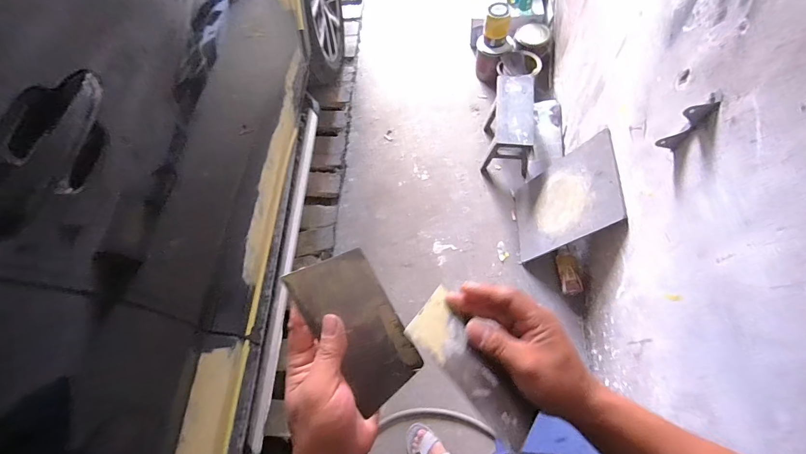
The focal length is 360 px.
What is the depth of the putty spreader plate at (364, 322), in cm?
31.5
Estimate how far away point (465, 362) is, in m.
0.308
